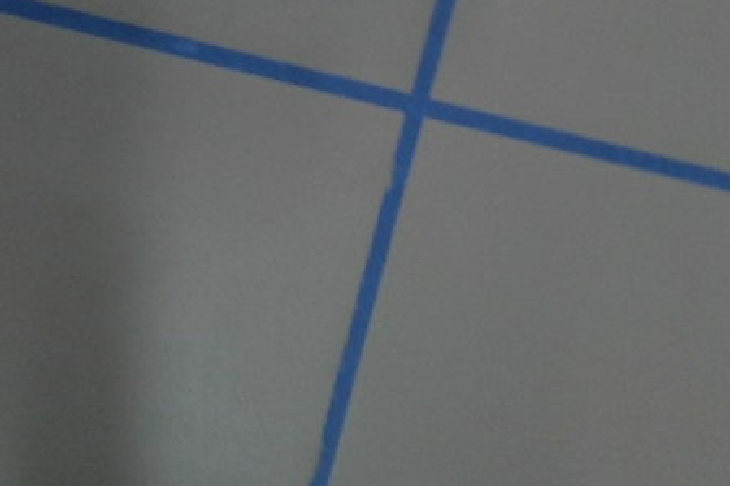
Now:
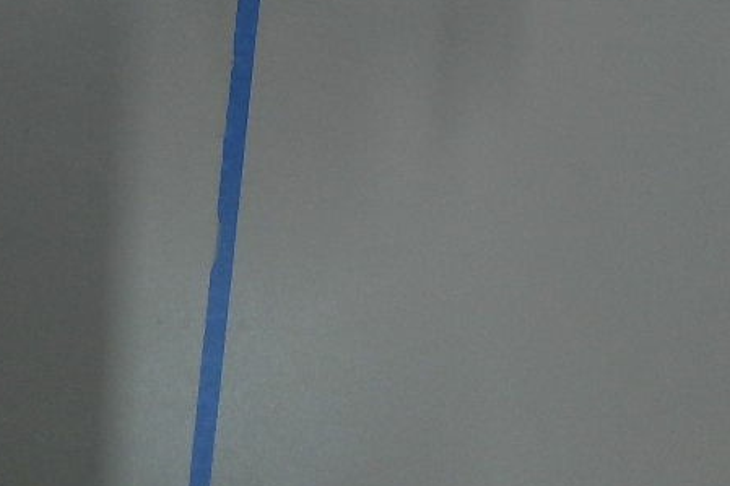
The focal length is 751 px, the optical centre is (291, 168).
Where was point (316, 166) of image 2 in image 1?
[414, 406]
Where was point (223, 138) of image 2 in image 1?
[338, 375]
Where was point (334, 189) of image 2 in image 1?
[426, 427]
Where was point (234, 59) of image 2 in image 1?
[358, 308]
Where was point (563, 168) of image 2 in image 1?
[621, 427]
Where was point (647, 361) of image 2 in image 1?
out of view
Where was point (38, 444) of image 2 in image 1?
out of view
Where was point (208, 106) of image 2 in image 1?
[330, 346]
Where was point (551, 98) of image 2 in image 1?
[619, 368]
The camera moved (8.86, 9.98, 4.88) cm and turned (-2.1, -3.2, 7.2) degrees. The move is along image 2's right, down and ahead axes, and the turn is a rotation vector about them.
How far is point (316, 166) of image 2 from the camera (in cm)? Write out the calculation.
Match in image 1: (414, 406)
Lens distortion: small
Without the rotation = (414, 406) rotated by (2.1, 3.2, -7.2) degrees = (483, 359)
Parallax in y = 359 - 166 = 193 px
Pixels from centre = 359 - 168 = 191 px
Depth = (focal length · move down - pixels from centre · move ahead) / parallax = (751 · 9.98 - 191 · 4.88) / 193 = (7494.98 - 932.08) / 193 = 6562.9 / 193 = 34.0 cm
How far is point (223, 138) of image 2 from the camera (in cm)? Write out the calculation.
Match in image 1: (338, 375)
Lens distortion: small
Without the rotation = (338, 375) rotated by (2.1, 3.2, -7.2) degrees = (403, 337)
Parallax in y = 337 - 138 = 199 px
Pixels from centre = 337 - 168 = 169 px
Depth = (focal length · move down - pixels from centre · move ahead) / parallax = (751 · 9.98 - 169 · 4.88) / 199 = (7494.98 - 824.72) / 199 = 6670.26 / 199 = 33.5 cm
